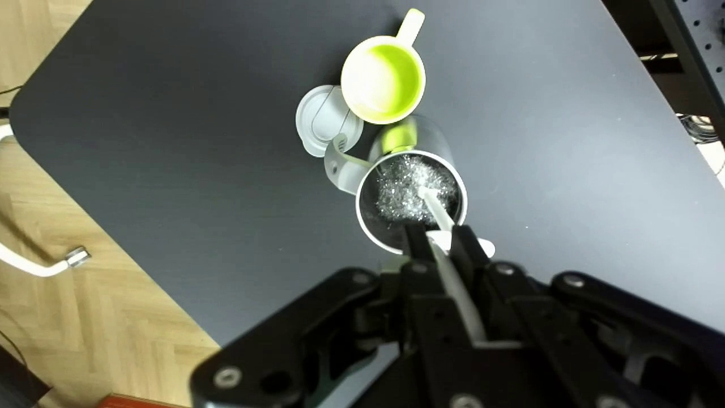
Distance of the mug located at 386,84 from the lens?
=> about 50.0 cm
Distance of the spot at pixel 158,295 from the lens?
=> about 154.8 cm
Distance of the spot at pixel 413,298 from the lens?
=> about 10.5 cm
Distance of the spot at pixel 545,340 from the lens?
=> about 8.9 cm
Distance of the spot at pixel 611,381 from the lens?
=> about 7.5 cm
